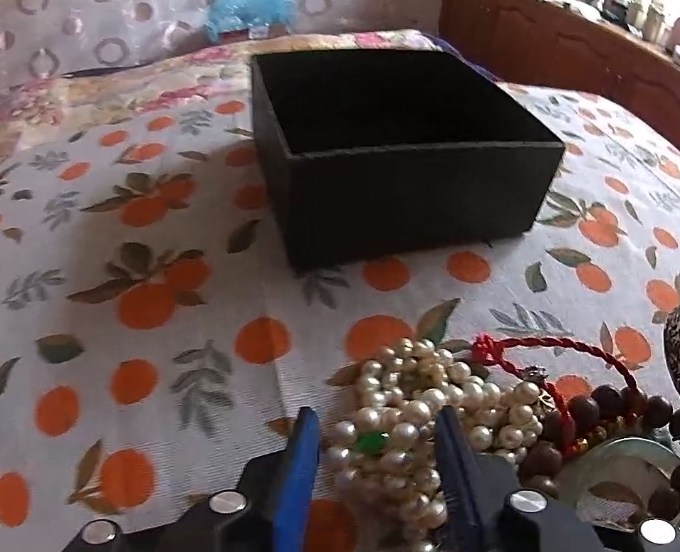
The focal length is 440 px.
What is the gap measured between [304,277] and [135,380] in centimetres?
8.1

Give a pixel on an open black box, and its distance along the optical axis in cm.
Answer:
(401, 161), 15.8 cm

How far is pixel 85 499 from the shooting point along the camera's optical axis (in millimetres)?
114

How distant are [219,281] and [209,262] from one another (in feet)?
0.043

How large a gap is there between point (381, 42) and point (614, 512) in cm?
141.9

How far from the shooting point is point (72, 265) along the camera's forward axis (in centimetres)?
18.6

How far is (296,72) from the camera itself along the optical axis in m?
0.240

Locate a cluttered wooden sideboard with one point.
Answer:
(629,40)

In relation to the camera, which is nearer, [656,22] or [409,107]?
[409,107]

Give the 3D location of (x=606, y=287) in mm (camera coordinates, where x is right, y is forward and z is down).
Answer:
(135, 193, 4)

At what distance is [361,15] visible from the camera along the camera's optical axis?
6.027ft

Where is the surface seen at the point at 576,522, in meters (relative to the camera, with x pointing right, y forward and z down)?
(0.042, 0.061, 0.044)

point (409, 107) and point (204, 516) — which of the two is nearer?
point (204, 516)

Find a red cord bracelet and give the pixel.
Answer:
[557, 350]

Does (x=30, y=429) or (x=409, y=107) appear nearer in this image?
(x=30, y=429)

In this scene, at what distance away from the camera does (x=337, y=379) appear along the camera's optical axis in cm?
15.3

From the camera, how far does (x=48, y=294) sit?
0.173m

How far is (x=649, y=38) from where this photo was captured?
3.824ft

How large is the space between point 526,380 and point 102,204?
0.743 ft

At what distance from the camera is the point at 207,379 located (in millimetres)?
150

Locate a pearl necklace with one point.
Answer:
[422, 417]
